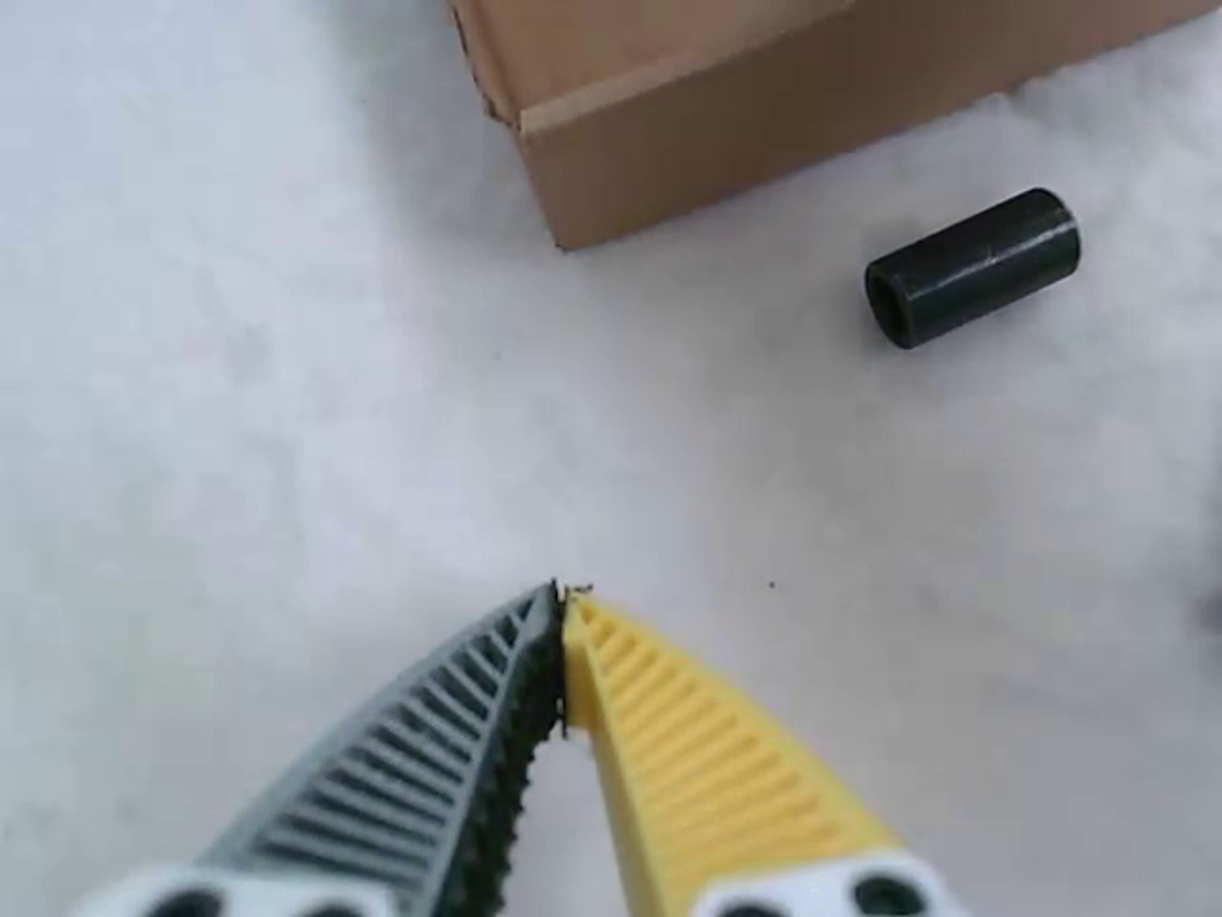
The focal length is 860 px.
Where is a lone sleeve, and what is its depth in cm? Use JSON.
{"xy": [970, 264], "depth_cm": 15.7}
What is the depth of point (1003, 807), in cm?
14.2
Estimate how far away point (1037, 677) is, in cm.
14.7
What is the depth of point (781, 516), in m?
0.16
